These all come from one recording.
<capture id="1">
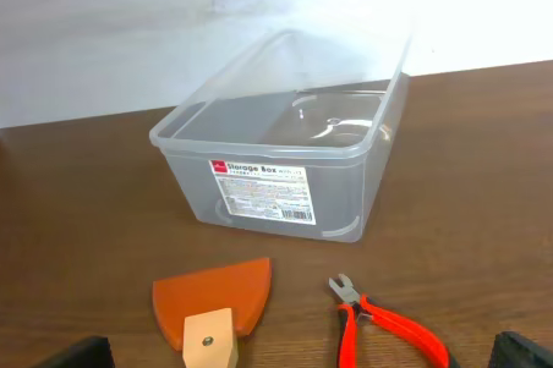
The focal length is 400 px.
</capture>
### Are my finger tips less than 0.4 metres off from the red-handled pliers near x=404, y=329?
Yep

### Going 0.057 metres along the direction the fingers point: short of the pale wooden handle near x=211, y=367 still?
Yep

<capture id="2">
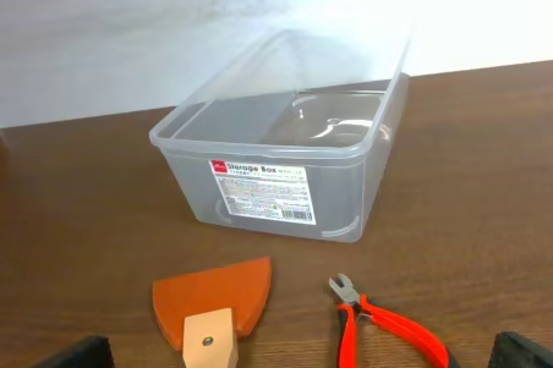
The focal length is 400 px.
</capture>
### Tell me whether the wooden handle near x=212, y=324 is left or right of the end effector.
left

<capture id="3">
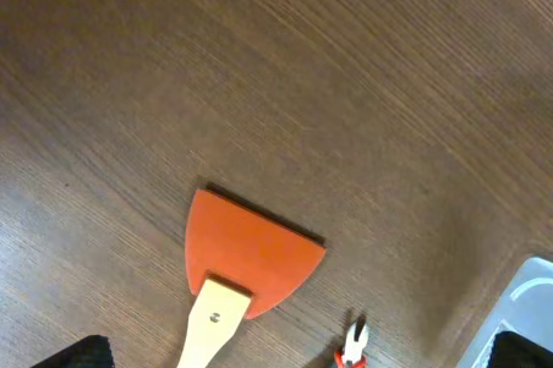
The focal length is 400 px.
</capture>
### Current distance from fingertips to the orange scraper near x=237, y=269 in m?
0.187

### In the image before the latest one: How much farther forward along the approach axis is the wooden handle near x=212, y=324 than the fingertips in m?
0.143

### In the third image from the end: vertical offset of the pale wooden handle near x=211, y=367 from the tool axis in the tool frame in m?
0.126 down

